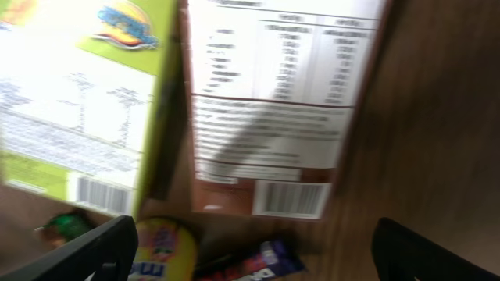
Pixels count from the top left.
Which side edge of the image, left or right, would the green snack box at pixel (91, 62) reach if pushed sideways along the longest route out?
right
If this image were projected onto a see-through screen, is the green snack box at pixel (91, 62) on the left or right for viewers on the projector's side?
left
